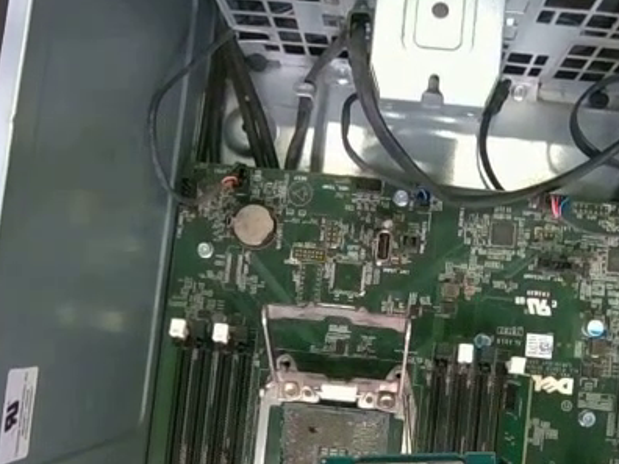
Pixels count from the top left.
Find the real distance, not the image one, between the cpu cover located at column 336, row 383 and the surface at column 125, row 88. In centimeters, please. 15.7 centimeters
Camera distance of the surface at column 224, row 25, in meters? 0.328 meters
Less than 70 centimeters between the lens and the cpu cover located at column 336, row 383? yep
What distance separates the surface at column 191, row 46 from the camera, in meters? 0.327 meters
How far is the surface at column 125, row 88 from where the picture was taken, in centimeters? 25.8 centimeters
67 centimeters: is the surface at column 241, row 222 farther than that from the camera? nope
